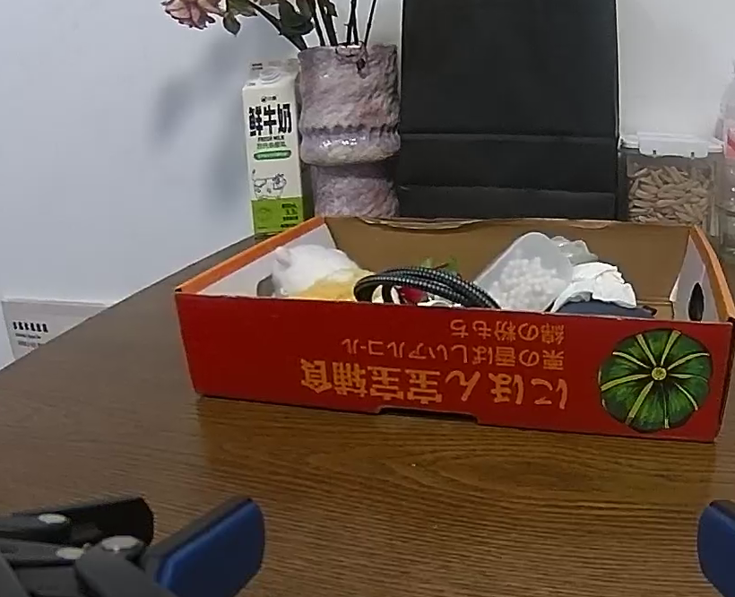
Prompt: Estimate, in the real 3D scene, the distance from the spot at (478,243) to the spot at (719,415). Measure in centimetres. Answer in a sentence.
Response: The actual distance between the spot at (478,243) and the spot at (719,415) is close to 29.2 cm.

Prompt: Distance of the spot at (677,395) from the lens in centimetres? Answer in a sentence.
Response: The camera sees the spot at (677,395) at a depth of 31.7 cm.

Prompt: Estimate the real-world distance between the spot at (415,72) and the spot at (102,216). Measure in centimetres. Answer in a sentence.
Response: The real-world distance between the spot at (415,72) and the spot at (102,216) is approximately 68.8 cm.

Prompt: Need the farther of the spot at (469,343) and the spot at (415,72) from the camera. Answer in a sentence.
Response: When the spot at (469,343) and the spot at (415,72) are compared by camera distance, the farther is the spot at (415,72).

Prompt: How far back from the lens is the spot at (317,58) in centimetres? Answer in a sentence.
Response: The spot at (317,58) lies at roughly 78.6 cm from the camera.

